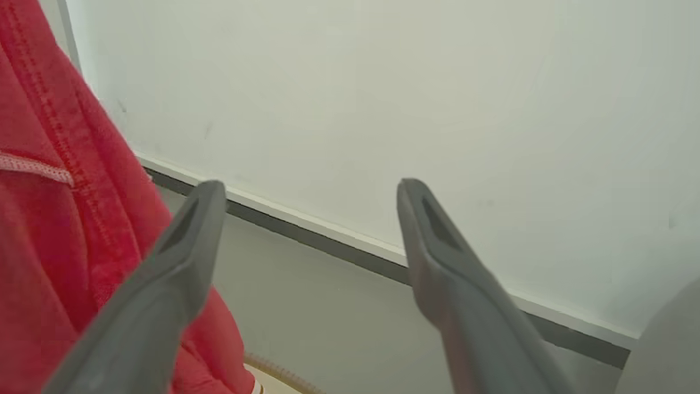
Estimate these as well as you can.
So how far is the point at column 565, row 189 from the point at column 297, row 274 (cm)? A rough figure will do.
50 centimetres.
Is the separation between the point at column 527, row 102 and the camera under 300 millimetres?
No.
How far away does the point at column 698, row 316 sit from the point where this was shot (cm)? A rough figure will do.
41 centimetres.
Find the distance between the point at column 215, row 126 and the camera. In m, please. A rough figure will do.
0.87 metres.
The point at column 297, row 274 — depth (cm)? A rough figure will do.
86 centimetres.
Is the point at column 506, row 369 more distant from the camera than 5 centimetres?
Yes.
